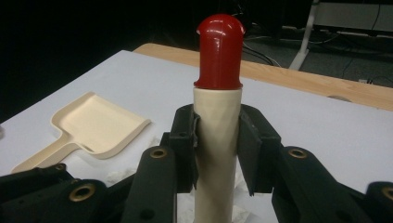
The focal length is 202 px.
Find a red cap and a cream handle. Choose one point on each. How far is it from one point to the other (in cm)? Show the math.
Red cap: at (220, 51), depth ≈ 8.4 cm
Cream handle: at (217, 115), depth ≈ 8.9 cm
Offset across the image ≈ 2.7 cm
Depth offset = 8.9 - 8.4 = 0.5 cm
Distance = √(offset across the image² + depth offset²) = √(2.7² + 0.5²) = 2.7 cm
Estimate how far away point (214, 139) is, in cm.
9.1
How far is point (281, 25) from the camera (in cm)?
153.2
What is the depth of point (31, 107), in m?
0.43
